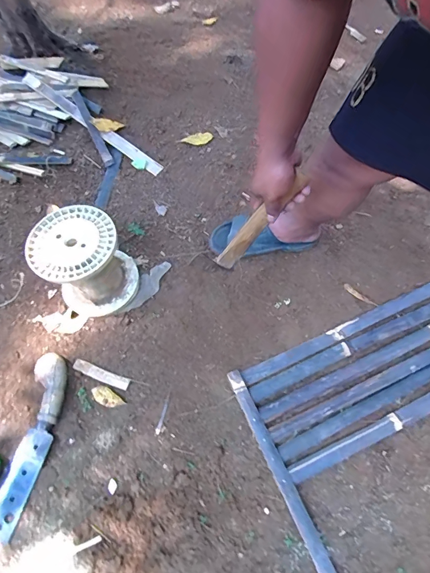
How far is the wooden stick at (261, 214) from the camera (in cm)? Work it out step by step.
Endpoints: (302, 174), (219, 265)
Physical span ≈ 21.6 cm
Span in the image = √((302 - 219)² + (265 - 174)²) = 123 px
Focal length ≈ 400 px
Depth = focal length · physical span / span in the image = 400 · 21.6 / 123 = 70.2 cm
